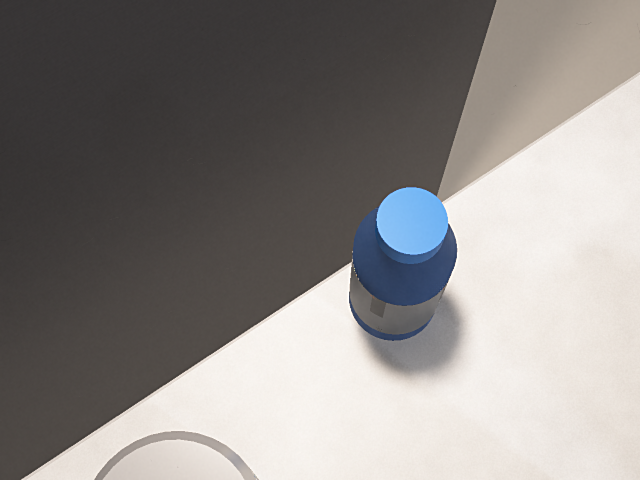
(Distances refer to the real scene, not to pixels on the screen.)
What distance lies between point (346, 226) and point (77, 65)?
0.57m

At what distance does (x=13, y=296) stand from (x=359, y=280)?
0.34m

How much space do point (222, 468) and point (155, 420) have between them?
12.5 cm

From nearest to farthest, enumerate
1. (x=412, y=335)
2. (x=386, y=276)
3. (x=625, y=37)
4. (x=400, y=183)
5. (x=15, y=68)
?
(x=386, y=276), (x=15, y=68), (x=412, y=335), (x=400, y=183), (x=625, y=37)

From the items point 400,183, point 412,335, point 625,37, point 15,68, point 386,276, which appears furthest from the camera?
point 625,37

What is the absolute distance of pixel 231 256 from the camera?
88.6 centimetres

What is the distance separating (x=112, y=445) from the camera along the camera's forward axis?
0.48 meters

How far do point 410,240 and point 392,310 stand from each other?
61mm

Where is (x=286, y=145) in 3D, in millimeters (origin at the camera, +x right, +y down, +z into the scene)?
(-26, -75, 744)

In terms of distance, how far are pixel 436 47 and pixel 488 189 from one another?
26.6 centimetres

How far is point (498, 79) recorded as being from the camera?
1361mm

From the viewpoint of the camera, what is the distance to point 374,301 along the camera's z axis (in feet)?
1.45

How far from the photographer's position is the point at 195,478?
37.1 cm

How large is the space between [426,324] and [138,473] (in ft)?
0.61

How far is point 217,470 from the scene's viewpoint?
1.221ft

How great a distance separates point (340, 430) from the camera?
486 mm

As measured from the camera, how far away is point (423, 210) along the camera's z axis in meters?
0.40

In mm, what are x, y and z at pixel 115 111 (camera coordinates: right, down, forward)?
(-119, -75, 549)

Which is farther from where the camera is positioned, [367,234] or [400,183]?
[400,183]

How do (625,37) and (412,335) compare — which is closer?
(412,335)

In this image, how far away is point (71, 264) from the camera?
0.69 metres

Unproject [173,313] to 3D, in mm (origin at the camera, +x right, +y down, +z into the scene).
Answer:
(-144, 72, 922)

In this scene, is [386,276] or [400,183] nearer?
[386,276]
